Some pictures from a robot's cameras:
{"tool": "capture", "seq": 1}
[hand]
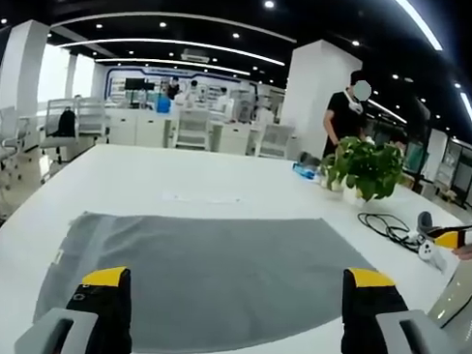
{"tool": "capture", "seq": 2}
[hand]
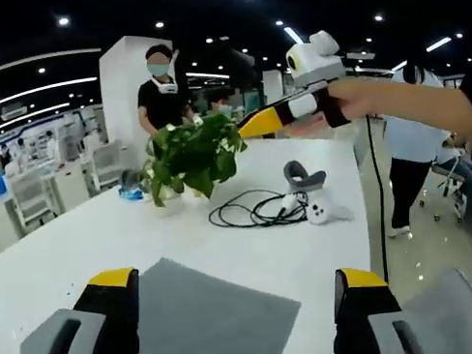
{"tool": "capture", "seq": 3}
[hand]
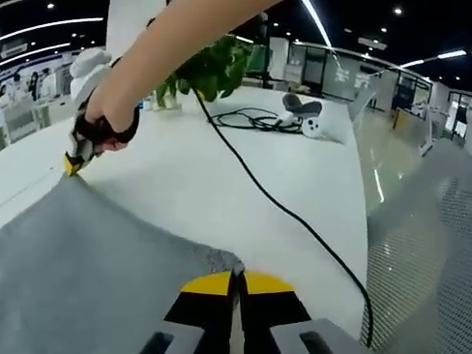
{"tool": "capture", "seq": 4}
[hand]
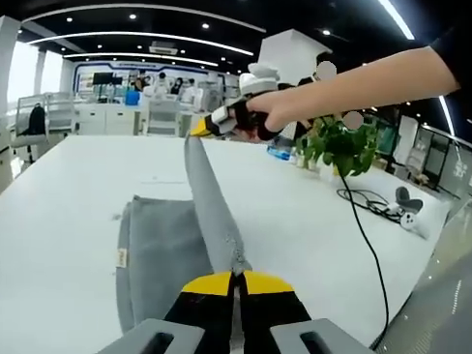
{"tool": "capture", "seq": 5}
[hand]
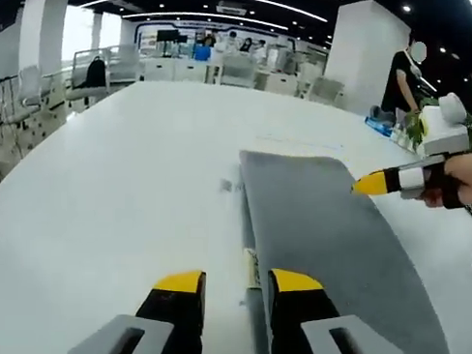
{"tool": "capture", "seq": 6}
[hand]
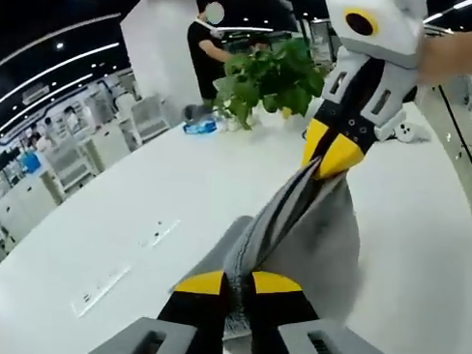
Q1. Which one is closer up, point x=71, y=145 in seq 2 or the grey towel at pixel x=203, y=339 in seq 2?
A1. The grey towel at pixel x=203, y=339 in seq 2.

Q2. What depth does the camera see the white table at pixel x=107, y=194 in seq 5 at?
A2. About 207 mm.

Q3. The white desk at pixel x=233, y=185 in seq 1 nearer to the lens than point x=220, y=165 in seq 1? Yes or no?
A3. yes

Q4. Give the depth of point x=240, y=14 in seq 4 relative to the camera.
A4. Roughly 2954 mm from the viewpoint.

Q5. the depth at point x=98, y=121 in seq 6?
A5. I'd say 2557 mm.

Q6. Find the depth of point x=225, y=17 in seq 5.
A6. Point x=225, y=17 in seq 5 sits about 4830 mm away.

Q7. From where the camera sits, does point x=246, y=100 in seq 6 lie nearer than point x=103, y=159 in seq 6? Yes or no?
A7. yes

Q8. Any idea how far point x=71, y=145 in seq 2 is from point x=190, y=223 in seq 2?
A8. It comes to 3137 mm.

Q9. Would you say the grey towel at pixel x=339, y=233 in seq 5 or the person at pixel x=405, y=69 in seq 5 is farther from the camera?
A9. The person is further away.

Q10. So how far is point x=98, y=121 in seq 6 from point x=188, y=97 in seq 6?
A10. That's roughly 1469 mm.

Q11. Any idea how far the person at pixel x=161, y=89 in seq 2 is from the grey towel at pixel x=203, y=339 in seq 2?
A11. My estimate is 1621 mm.

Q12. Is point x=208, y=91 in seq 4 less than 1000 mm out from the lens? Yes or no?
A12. no

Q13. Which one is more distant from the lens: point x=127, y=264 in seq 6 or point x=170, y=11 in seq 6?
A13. Point x=170, y=11 in seq 6 is deeper.

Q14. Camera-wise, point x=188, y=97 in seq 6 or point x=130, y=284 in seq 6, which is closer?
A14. Going with point x=130, y=284 in seq 6.

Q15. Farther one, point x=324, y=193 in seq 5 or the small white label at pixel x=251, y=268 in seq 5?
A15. It's point x=324, y=193 in seq 5.

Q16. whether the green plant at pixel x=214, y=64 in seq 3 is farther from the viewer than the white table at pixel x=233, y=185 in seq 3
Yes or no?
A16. yes

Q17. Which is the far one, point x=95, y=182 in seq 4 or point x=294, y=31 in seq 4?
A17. Point x=294, y=31 in seq 4.

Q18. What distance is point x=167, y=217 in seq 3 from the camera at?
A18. Around 250 mm.

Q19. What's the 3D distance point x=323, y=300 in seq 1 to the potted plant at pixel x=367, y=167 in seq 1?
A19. Around 585 mm.

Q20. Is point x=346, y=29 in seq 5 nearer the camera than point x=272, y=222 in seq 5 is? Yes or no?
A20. no

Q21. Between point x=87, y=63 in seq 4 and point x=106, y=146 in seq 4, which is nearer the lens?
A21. Point x=106, y=146 in seq 4 is closer.

